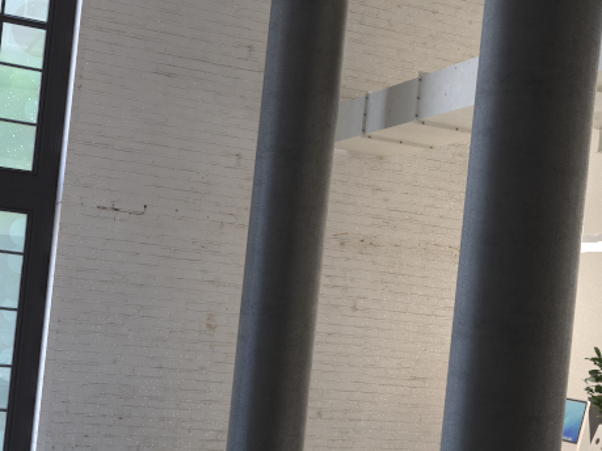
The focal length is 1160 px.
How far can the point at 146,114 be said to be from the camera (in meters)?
8.87

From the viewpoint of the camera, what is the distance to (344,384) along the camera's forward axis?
9.34m

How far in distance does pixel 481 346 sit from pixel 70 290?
4.50 m

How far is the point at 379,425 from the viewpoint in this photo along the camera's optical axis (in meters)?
9.44

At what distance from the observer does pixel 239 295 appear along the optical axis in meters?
9.07

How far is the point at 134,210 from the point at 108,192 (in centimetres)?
23

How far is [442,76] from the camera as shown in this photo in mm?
7441

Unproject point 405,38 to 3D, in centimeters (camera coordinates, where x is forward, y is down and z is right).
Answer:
(965, -153, 87)

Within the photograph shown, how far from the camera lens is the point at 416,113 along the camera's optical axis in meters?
7.70

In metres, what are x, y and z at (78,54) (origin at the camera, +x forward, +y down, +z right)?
(8.72, -1.23, -1.61)

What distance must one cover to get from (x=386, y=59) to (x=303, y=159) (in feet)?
7.02

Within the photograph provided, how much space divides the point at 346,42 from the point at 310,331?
2.76m

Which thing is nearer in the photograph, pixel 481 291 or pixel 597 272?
pixel 481 291

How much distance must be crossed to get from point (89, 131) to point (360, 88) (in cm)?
220

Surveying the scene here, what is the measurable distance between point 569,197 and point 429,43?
504cm

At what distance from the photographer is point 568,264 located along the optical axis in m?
4.88

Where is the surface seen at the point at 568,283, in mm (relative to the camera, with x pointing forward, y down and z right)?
(4883, 246, 1139)

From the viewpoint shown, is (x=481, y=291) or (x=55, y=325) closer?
(x=481, y=291)

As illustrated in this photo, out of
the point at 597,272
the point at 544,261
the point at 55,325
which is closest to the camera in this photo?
the point at 544,261

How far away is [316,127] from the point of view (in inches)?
308

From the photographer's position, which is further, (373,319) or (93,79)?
(373,319)

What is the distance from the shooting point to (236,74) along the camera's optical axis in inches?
360

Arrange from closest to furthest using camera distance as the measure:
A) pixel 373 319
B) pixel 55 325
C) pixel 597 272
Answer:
pixel 55 325 → pixel 373 319 → pixel 597 272
